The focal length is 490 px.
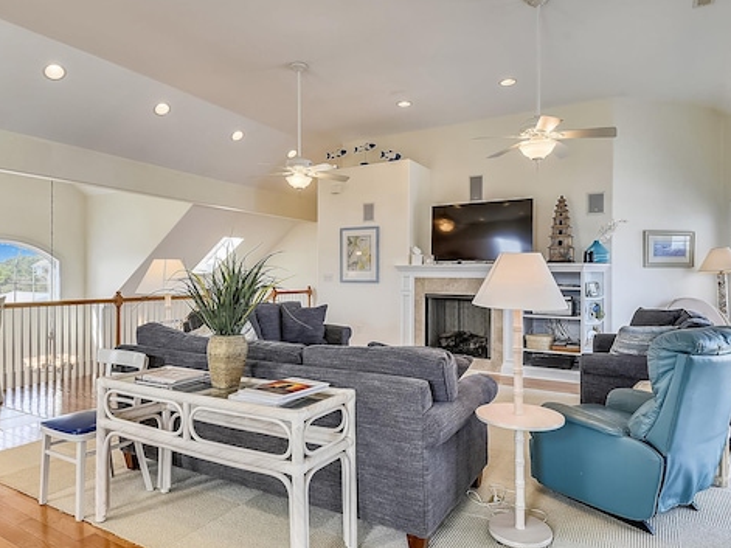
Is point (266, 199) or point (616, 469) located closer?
point (616, 469)

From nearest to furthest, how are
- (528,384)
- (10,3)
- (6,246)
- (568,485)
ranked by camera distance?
1. (568,485)
2. (10,3)
3. (528,384)
4. (6,246)

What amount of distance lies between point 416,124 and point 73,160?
4.44 meters

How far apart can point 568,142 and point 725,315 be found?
2.81 metres

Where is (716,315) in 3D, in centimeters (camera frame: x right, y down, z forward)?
(391, 47, 542)

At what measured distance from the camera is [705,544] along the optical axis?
94.3 inches

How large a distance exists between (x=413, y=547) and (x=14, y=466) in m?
2.85

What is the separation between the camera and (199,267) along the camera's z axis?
9.44m

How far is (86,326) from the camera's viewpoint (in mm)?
6389

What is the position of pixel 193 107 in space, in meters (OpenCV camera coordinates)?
(-2.12, -2.05, 6.07)

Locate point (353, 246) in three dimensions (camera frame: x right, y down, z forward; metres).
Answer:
(-0.19, -0.42, 7.38)

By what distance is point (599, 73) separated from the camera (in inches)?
205

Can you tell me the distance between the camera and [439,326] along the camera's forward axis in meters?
7.05

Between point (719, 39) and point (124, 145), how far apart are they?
6.49 meters

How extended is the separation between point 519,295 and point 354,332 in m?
5.15

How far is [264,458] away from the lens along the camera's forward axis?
204cm

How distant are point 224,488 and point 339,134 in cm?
564

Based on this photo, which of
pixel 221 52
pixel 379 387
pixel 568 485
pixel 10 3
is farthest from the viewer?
pixel 221 52

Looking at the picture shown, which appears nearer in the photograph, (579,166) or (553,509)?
(553,509)

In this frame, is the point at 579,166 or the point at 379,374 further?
the point at 579,166

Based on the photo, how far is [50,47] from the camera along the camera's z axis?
457 centimetres

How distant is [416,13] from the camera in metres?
3.95

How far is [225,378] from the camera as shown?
243 centimetres
